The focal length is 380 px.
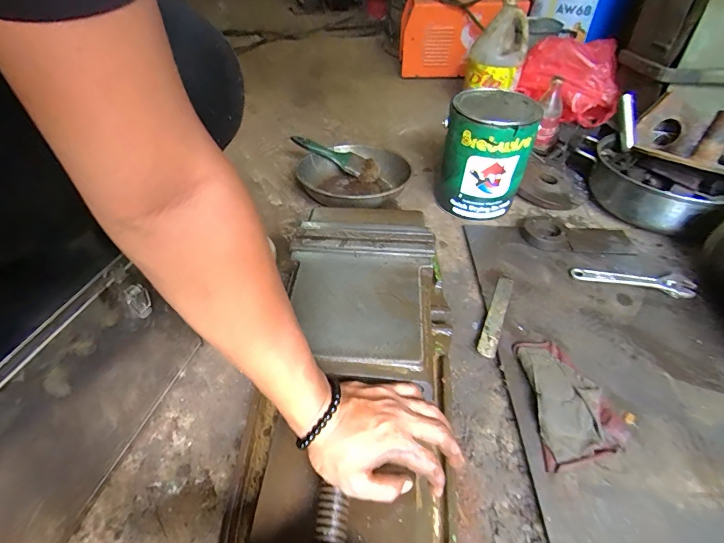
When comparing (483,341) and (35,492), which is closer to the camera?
(35,492)

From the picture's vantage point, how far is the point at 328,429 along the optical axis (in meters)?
0.33

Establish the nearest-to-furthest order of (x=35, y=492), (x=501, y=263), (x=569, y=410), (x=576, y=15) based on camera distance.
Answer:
1. (x=35, y=492)
2. (x=569, y=410)
3. (x=501, y=263)
4. (x=576, y=15)

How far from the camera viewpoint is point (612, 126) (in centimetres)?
95.8

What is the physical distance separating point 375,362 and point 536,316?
328 millimetres

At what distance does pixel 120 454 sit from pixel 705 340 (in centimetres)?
83.3

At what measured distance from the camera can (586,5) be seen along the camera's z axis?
1.12 m

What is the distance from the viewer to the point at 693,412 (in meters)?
0.50

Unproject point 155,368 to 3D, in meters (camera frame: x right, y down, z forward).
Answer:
(-0.263, 0.124, 0.488)

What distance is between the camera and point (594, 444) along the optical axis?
46.1cm

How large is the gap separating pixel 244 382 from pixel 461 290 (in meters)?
0.38

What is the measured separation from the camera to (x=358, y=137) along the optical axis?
3.618 ft

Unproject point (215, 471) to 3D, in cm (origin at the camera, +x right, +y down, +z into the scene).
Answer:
(-17.5, 23.9, 45.8)

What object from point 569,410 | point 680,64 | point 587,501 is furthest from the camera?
point 680,64

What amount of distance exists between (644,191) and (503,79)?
1.741ft

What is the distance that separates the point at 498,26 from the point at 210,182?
1165 millimetres

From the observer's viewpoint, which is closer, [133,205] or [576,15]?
[133,205]

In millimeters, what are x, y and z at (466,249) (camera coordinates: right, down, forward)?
(200, -41, 732)

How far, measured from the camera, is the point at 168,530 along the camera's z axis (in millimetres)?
415

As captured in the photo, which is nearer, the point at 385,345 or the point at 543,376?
the point at 385,345

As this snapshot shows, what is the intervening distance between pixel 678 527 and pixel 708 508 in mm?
47

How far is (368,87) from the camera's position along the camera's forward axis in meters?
1.41

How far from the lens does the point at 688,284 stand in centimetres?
66.2
